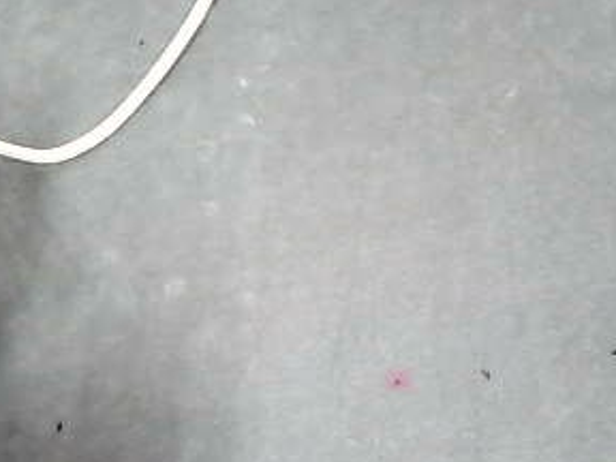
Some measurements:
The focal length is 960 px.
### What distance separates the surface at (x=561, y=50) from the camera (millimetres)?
476 mm.

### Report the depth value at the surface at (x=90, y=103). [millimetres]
550 mm.

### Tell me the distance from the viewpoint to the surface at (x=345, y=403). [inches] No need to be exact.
16 in.

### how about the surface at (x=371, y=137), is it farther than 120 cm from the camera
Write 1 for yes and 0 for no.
0

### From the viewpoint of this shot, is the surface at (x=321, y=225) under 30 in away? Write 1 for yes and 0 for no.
1

